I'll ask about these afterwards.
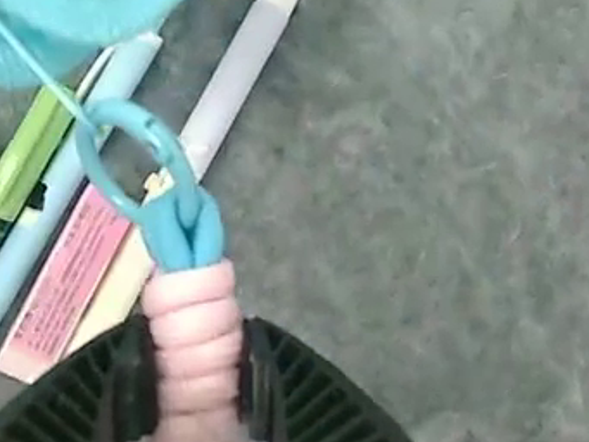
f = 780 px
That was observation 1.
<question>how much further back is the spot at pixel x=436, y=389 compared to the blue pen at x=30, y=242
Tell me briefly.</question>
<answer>Approximately 1.5 in.</answer>
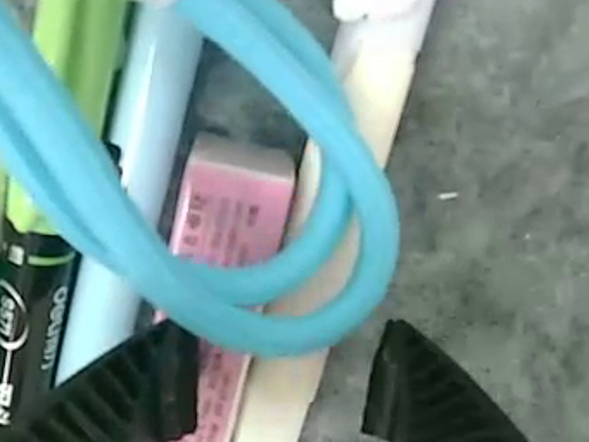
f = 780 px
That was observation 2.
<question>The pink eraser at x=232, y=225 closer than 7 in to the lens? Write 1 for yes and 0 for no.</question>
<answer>1</answer>
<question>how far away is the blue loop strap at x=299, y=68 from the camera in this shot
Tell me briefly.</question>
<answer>I'd say 4.3 in.</answer>
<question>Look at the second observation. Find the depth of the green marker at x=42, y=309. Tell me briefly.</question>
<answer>5.1 in from the camera.</answer>
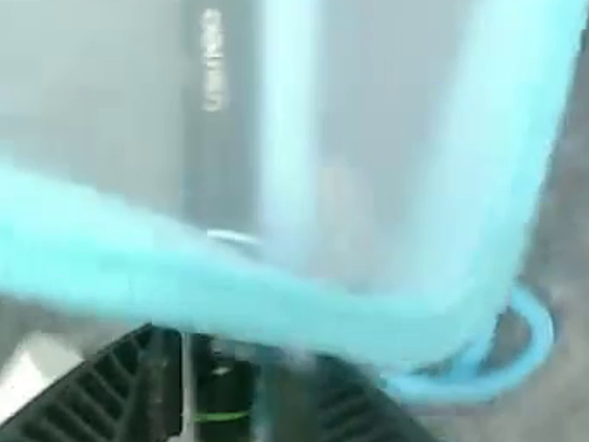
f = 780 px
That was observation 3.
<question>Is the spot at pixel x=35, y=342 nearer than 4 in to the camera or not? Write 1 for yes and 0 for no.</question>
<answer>0</answer>
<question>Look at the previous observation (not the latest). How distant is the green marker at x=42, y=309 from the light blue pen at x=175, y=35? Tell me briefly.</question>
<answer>2.0 in or so.</answer>
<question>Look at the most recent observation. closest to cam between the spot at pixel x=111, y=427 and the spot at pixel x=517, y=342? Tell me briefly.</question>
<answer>The spot at pixel x=111, y=427, it seems.</answer>
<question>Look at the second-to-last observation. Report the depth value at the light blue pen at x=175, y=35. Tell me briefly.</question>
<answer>Looks like 4.7 in.</answer>
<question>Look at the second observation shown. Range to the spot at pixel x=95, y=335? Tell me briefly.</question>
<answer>Looks like 5.3 in.</answer>
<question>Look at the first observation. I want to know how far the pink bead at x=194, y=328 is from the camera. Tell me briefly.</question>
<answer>The depth is 5.1 in.</answer>
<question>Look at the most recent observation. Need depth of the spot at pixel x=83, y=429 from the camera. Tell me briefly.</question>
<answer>Depth: 4.0 in.</answer>
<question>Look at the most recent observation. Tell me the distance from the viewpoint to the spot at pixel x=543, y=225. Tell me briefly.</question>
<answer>About 8.1 in from the camera.</answer>
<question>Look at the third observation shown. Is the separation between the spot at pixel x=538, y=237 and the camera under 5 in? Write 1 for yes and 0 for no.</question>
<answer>0</answer>
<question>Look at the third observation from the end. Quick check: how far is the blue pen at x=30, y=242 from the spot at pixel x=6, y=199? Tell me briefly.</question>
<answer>About 0.6 in apart.</answer>
